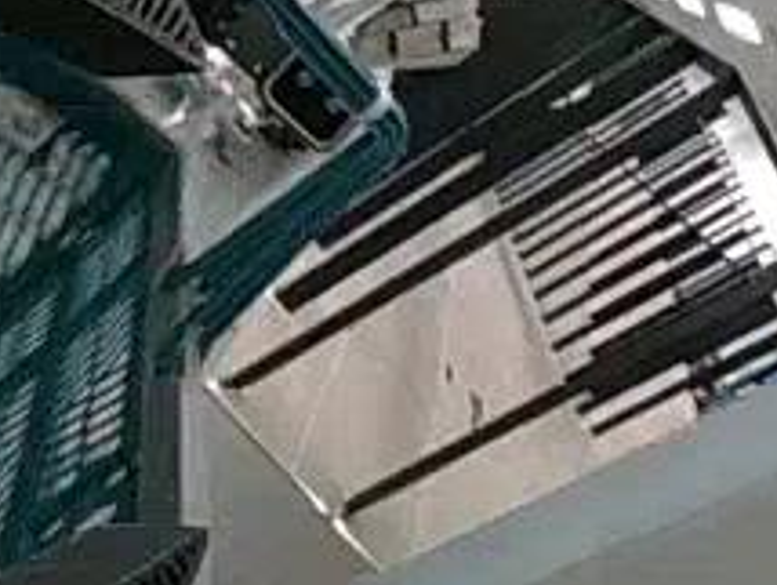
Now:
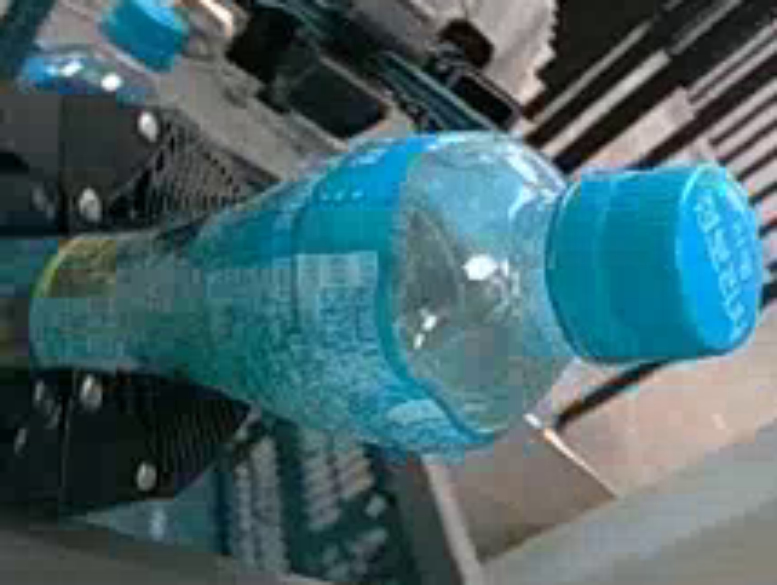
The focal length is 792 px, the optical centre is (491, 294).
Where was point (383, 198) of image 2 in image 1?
moved
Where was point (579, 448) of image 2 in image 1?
[361, 535]
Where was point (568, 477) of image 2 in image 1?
[342, 560]
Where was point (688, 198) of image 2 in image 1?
moved
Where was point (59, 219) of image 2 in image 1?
moved
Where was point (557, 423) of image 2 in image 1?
[346, 512]
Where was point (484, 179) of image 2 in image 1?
moved
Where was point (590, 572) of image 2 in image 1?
out of view
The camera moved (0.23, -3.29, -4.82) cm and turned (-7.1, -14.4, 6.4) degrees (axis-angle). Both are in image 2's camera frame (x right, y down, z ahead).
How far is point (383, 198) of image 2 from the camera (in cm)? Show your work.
Match in image 1: it moved, so can't triangulate
Depth by eye ≈ 11.8 cm
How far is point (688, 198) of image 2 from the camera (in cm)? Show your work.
Match in image 1: it moved, so can't triangulate
Depth by eye ≈ 10.4 cm
